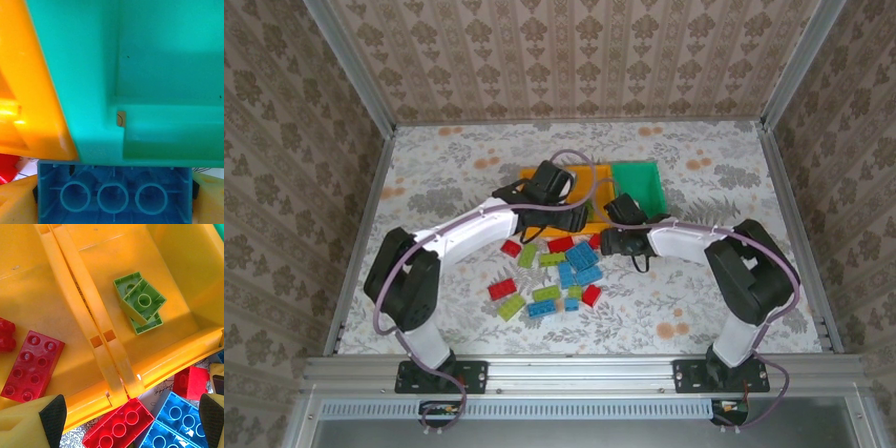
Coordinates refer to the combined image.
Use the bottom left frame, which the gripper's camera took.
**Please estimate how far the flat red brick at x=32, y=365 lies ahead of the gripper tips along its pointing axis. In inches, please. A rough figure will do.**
Something like 3 inches.

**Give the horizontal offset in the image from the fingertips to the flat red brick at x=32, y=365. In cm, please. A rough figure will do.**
Close to 9 centimetres left.

